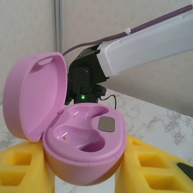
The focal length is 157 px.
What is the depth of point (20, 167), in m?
0.06
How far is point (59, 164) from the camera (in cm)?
6.9
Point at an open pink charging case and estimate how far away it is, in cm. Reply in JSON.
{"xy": [84, 141], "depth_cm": 8.4}
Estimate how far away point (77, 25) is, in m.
0.72
